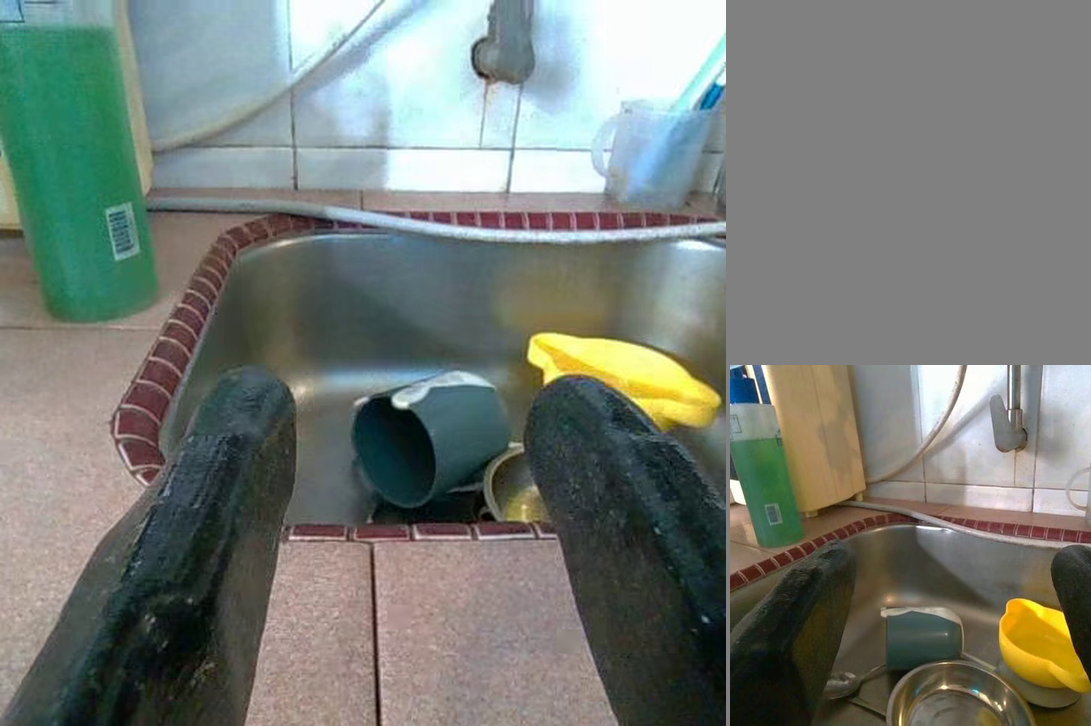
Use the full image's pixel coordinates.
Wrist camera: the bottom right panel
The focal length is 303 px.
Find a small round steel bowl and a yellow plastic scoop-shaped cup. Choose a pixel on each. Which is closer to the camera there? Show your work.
Small round steel bowl: at (955, 696), depth: about 34.4 cm
Yellow plastic scoop-shaped cup: at (1041, 644), depth: about 38.4 cm
Compare the depths: 34.4 < 38.4
Closer to the camera: small round steel bowl
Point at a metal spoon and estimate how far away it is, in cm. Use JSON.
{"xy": [849, 683], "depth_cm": 38.4}
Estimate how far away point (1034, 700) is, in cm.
34.2
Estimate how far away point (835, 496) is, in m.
0.518
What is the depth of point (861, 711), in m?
0.355
